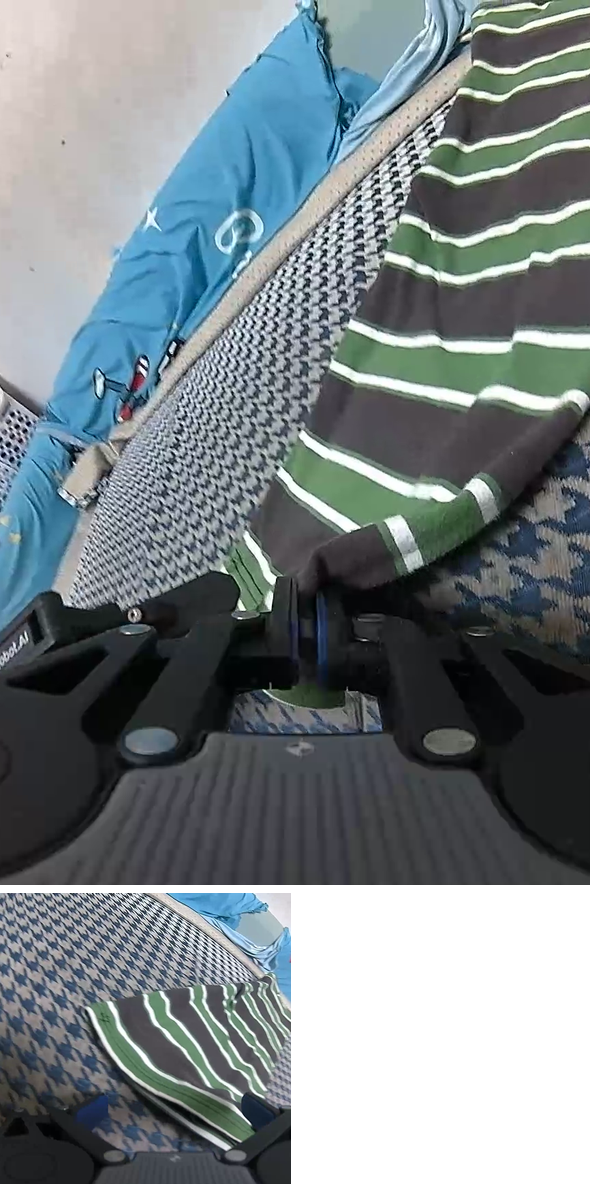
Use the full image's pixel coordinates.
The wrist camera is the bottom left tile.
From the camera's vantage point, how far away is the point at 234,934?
1.480 ft

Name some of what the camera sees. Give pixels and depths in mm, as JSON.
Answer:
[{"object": "striped garment", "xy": [197, 1045], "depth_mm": 237}, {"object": "houndstooth bed cover", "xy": [32, 973], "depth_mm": 177}]

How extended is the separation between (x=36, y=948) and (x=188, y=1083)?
0.726ft

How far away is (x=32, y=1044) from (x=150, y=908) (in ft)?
1.15

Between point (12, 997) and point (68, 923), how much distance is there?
0.14m

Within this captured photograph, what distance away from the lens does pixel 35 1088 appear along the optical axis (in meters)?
0.14

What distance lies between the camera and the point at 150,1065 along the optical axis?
0.614 feet

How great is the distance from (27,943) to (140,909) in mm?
239

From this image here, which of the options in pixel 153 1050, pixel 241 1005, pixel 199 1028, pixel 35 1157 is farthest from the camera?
pixel 241 1005

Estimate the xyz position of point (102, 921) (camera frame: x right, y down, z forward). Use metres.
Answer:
(-0.071, -0.177, 0.271)

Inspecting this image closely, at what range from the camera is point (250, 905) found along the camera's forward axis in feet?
1.31

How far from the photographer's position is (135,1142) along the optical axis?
0.15 m

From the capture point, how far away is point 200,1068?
0.714 feet

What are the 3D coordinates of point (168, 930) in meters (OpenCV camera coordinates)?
(0.037, -0.204, 0.349)

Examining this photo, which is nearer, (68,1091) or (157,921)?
(68,1091)

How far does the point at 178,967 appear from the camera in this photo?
1.031 ft

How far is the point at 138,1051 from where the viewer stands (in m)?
0.19

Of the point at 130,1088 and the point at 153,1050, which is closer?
the point at 130,1088
